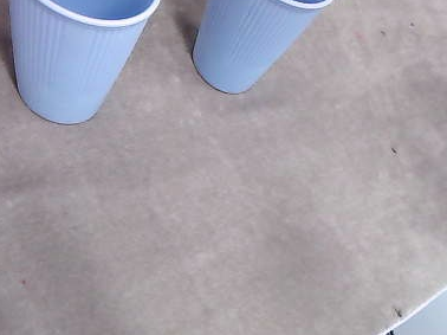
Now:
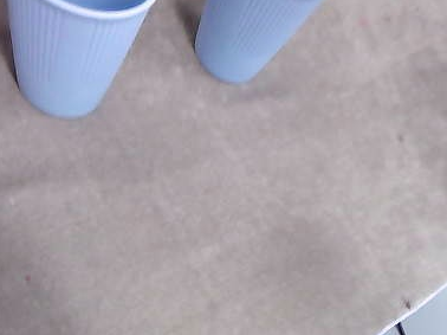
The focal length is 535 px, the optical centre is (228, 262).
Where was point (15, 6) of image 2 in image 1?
[17, 12]
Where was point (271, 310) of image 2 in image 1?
[264, 317]
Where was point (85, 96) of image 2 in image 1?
[84, 103]
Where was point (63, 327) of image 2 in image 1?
[58, 330]
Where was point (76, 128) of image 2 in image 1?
[74, 134]
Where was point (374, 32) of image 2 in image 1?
[369, 45]
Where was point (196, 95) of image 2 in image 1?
[194, 103]
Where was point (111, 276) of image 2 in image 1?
[107, 280]
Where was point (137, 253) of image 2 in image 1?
[133, 258]
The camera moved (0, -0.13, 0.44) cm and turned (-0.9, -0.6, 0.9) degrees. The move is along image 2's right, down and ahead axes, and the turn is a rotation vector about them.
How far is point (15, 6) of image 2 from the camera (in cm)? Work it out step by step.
Match in image 1: (17, 12)
Lens distortion: small
Without the rotation = (17, 12) rotated by (0.9, 0.6, -0.9) degrees = (18, 6)
Parallax in x = 18 - 15 = 3 px, too small to triangulate
Depth ≈ 28.4 cm
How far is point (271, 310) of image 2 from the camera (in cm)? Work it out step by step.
Match in image 1: (264, 317)
Lens distortion: small
Without the rotation = (264, 317) rotated by (0.9, 0.6, -0.9) degrees = (270, 308)
Parallax in y = 308 - 310 = -2 px, too small to triangulate
Depth ≈ 37.2 cm
